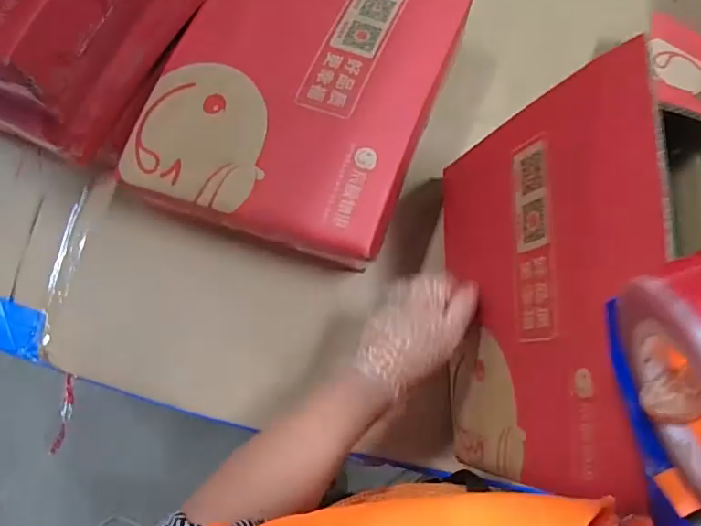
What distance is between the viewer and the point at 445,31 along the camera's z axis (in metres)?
0.55

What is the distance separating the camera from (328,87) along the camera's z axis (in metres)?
0.53

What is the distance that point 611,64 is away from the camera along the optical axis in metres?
0.33

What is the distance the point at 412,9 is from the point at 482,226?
24.8cm

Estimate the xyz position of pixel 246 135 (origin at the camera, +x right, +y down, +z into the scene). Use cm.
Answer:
(-10.3, -12.0, 51.6)

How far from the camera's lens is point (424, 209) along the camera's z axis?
61.8cm

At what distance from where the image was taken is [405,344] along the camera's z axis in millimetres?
434

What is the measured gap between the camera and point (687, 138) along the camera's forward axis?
0.37 metres

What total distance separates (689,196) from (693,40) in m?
0.37

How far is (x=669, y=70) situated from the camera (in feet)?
1.85

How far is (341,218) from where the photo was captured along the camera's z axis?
0.51 meters

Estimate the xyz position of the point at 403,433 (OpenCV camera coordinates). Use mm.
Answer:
(51, 176, 565)

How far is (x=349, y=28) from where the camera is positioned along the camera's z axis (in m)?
0.54

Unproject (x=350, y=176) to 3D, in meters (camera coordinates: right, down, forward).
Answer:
(-0.003, -0.078, 0.512)
